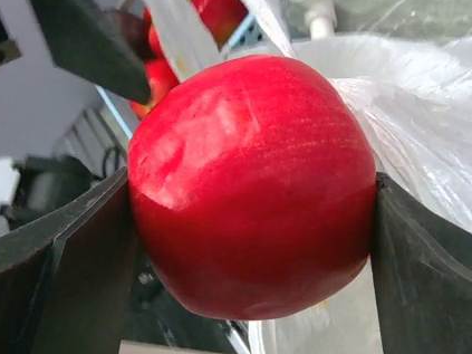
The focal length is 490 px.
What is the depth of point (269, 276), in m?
0.118
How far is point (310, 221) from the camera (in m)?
0.117
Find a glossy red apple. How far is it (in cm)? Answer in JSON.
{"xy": [251, 183], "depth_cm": 11.5}
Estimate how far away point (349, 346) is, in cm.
24.6
